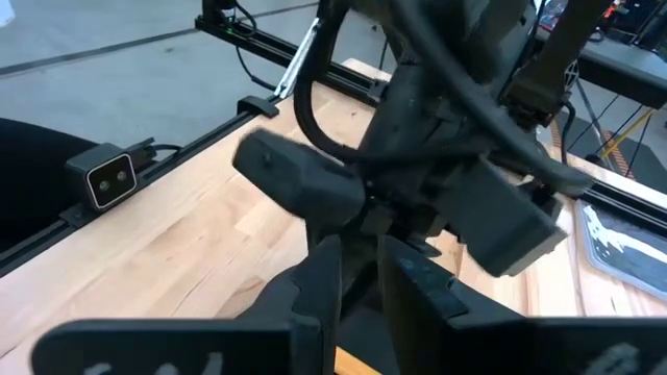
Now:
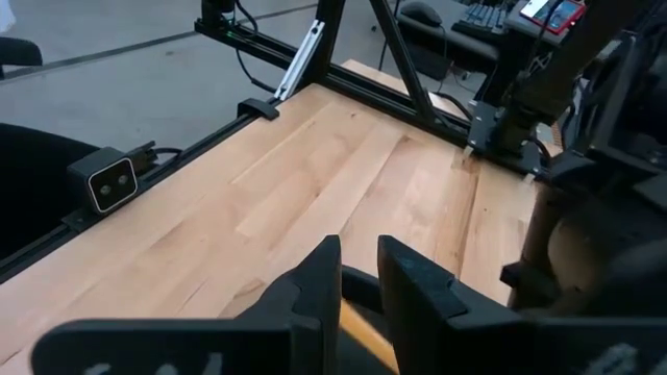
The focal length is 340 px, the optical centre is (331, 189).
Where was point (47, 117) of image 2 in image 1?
[45, 112]
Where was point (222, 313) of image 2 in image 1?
[220, 311]
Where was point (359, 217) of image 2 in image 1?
hidden
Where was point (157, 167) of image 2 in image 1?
[156, 163]
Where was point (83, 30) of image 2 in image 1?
[82, 26]
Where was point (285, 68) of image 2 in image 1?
[285, 66]
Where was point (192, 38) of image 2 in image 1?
[192, 34]
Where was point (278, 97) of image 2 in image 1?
[278, 95]
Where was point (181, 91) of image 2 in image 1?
[181, 88]
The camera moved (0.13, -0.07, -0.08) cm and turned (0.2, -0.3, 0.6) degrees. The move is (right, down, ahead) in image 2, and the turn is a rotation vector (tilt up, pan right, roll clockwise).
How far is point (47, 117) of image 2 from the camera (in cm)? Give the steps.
In image 1: (45, 112)
Lens distortion: small
Without the rotation = (45, 112) rotated by (-0.2, 0.3, -0.6) degrees = (47, 117)
Parallax in x = 47 − 47 = 0 px, too small to triangulate
Estimated depth ≈ 157.5 cm
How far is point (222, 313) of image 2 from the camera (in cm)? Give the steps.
In image 1: (220, 311)
Lens distortion: small
Without the rotation = (220, 311) rotated by (-0.2, 0.3, -0.6) degrees = (223, 313)
Parallax in x = 223 − 222 = 1 px, too small to triangulate
Estimated depth ≈ 27.8 cm
